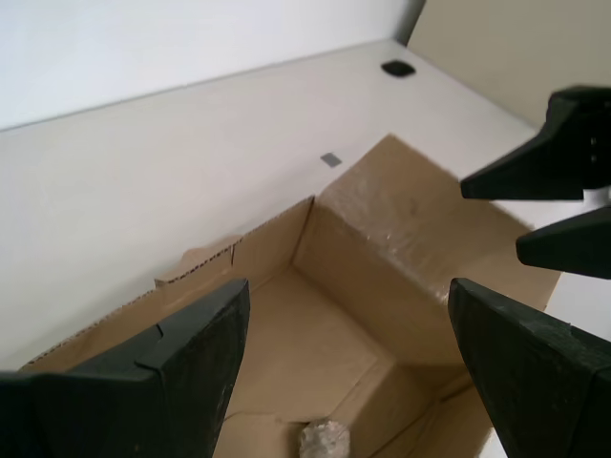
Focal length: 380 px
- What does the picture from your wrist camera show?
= It shows an open cardboard box on a white surface, with a small, roundish, greyish-brown lump inside it and black gripper parts at the edges of the view.
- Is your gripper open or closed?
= It's open.
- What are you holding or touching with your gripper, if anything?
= Nothing that can be seen.
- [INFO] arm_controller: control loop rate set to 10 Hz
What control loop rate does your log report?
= The log reports a control loop rate of 10 Hz.
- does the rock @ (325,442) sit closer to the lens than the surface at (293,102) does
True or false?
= true
